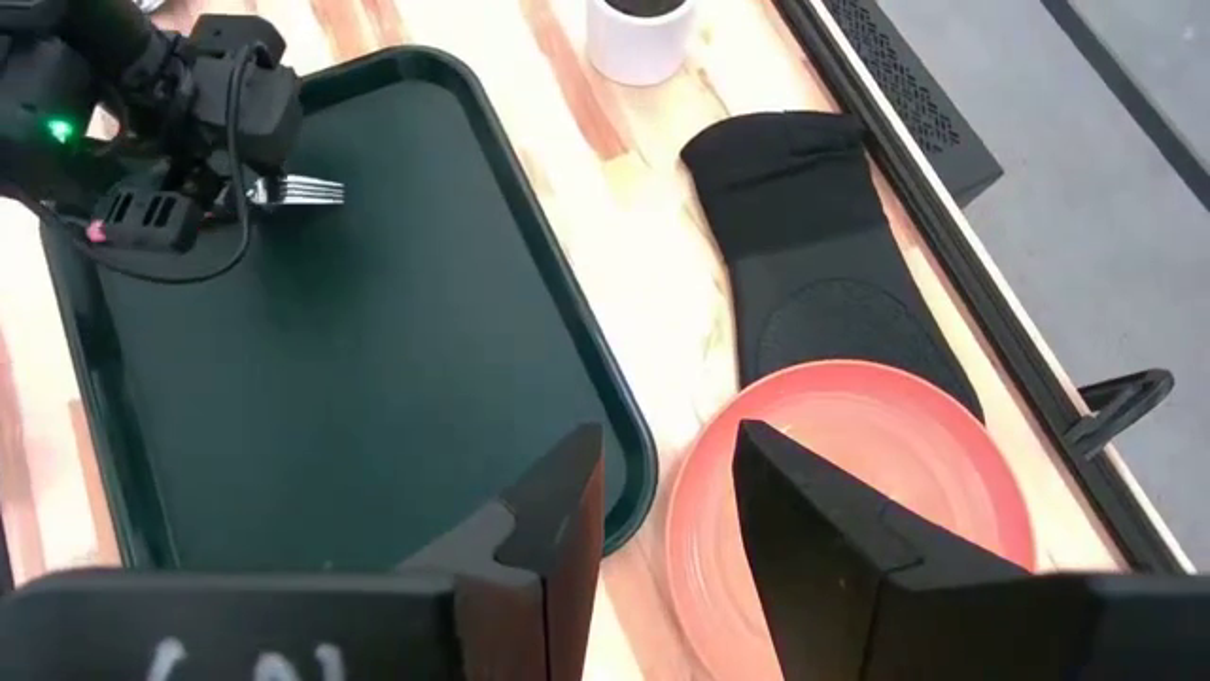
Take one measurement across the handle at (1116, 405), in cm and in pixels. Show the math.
True span ≈ 4.0 cm
Edge pixels: (1097, 382), (1132, 424)
Apparent span = √((1132 − 1097)² + (424 − 382)²) = 55 px
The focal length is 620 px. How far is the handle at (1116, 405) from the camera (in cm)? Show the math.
Depth = focal length × true span / apparent span = 620 × 4.0 / 55 = 45.1 cm
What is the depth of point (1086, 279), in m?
1.35
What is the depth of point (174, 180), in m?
0.37
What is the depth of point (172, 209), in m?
0.34
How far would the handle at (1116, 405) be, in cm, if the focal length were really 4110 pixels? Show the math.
Depth = focal length × true span / apparent span = 4110 × 4.0 / 55 = 298.9 cm
